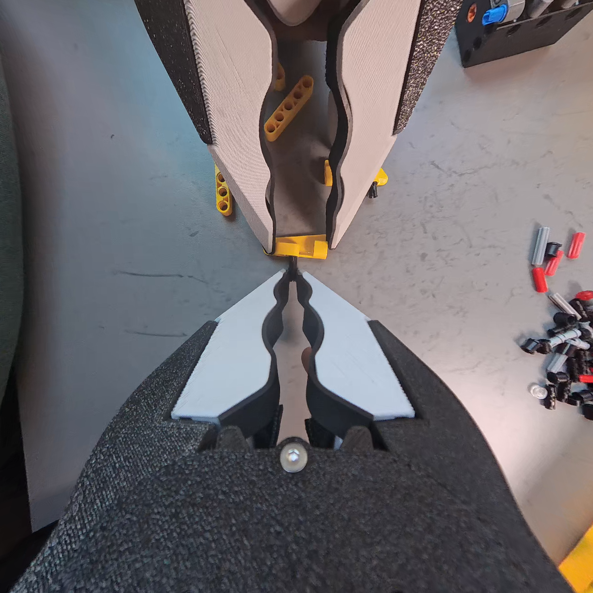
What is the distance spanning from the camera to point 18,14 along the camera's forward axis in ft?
0.460

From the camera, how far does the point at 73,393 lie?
157mm

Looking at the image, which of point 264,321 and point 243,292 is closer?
point 264,321

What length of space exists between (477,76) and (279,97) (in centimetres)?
12.0

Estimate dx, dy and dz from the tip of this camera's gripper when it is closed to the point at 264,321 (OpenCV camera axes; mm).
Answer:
(-12, 24, -58)

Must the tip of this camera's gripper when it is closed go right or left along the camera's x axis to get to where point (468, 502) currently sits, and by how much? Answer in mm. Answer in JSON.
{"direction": "right", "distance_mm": 33}

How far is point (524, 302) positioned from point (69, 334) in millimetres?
290

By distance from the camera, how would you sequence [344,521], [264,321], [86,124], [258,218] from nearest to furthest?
1. [344,521]
2. [264,321]
3. [258,218]
4. [86,124]

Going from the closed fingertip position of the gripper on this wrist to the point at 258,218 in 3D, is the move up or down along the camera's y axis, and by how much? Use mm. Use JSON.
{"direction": "up", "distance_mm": 24}

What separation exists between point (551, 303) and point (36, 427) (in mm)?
340

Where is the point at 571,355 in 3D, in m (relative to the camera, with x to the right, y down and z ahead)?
(0.180, 0.039, 0.163)

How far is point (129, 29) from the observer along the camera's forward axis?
143mm

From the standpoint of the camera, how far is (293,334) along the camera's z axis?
0.159m

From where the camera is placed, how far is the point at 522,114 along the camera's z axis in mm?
152

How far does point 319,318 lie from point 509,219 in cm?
15.0

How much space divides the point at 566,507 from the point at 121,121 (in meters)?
0.384

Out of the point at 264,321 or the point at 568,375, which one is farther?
the point at 568,375

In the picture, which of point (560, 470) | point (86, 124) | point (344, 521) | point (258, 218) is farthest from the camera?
point (560, 470)

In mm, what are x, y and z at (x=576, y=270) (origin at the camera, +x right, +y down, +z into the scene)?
(181, -17, 161)

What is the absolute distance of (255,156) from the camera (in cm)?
10.1

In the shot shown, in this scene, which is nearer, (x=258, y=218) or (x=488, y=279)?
(x=258, y=218)

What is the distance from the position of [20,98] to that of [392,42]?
0.665 ft

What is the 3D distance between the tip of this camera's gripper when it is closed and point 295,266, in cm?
0.4

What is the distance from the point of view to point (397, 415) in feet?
0.209

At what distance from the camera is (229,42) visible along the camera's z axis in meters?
0.077

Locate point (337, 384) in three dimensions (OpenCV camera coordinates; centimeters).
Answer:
(1.2, 2.5, 7.1)

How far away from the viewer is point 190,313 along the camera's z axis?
15.6cm
